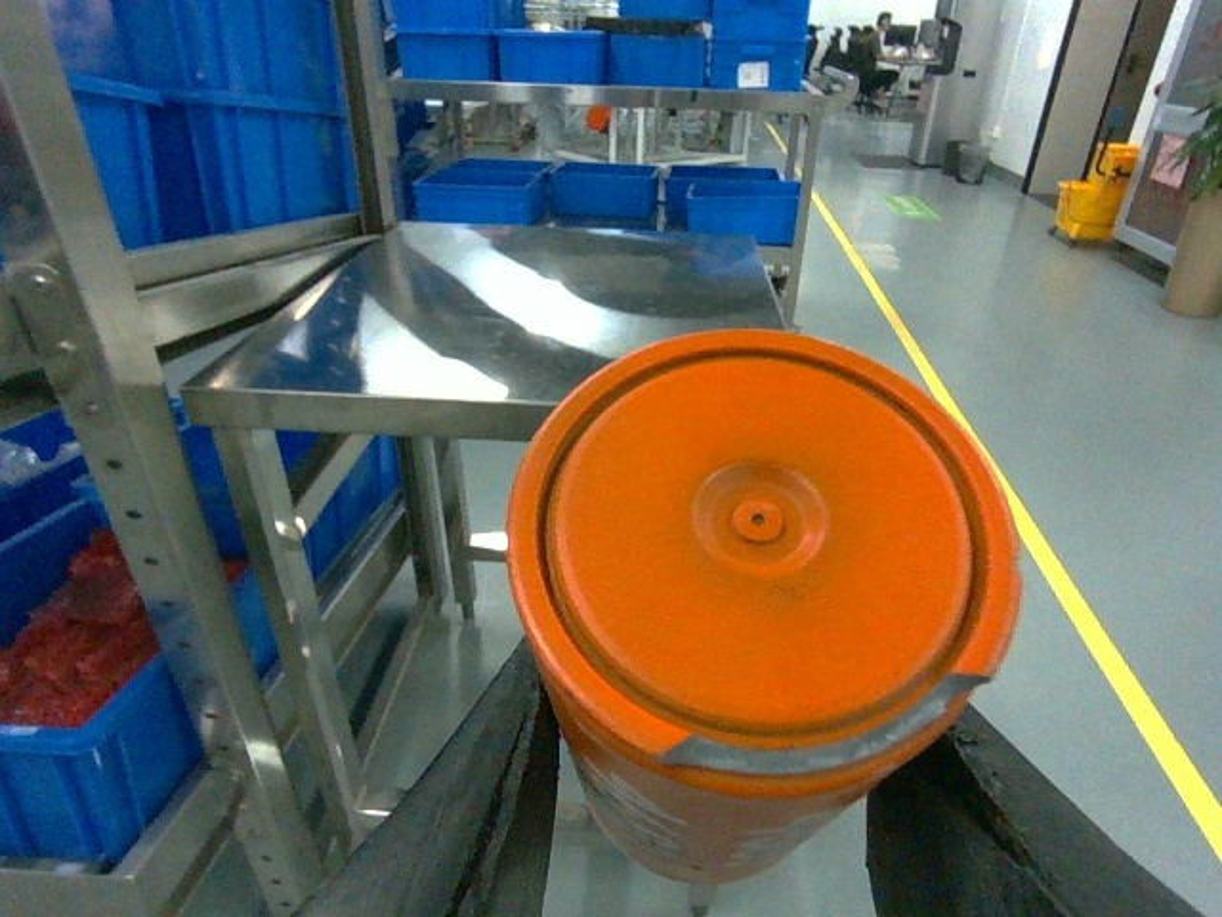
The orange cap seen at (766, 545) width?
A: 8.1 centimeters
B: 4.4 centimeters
B: 4.4 centimeters
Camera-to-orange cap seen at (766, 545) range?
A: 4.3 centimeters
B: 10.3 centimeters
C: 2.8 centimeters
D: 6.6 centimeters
D: 6.6 centimeters
